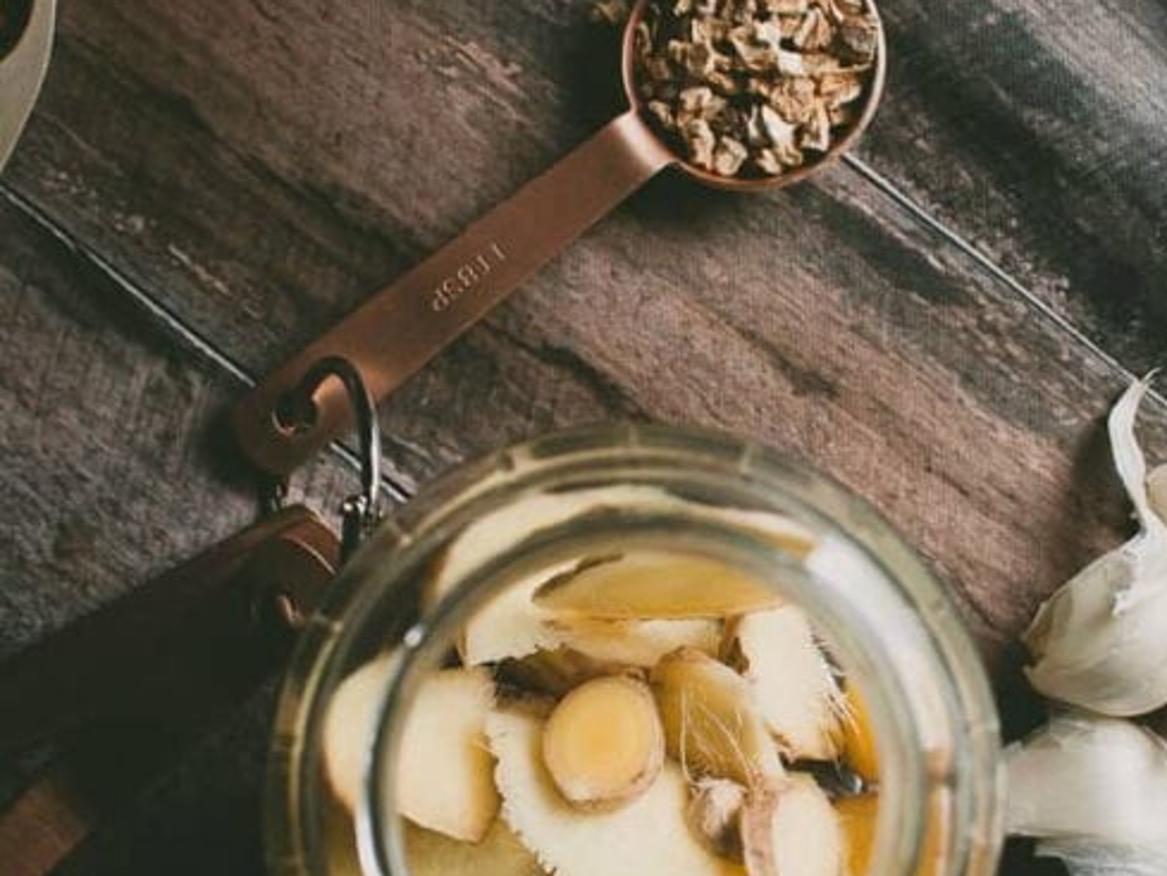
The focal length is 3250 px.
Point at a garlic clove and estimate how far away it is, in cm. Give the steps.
Position in the image: (1122, 609)
Edge pixels: (1106, 712), (1141, 385)
Span in the image = √((1141 − 1106)² + (712 − 385)²) = 329 px
Real span ≈ 5.4 cm
Depth = focal length × real span / span in the image = 3250 × 5.4 / 329 = 53.3 cm
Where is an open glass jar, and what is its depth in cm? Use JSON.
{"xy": [693, 829], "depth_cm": 44.2}
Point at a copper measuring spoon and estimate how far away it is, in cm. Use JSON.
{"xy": [511, 247], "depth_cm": 53.3}
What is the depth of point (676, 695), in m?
0.446
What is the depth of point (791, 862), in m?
0.441
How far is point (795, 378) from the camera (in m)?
0.547
